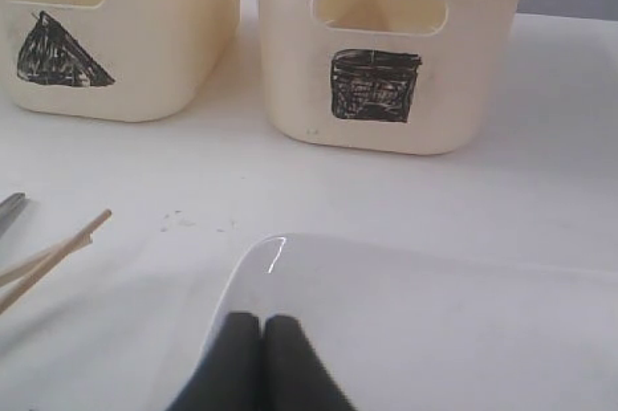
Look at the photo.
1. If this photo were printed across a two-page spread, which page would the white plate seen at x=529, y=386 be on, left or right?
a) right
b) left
a
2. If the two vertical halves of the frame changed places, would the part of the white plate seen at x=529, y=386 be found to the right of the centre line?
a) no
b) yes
a
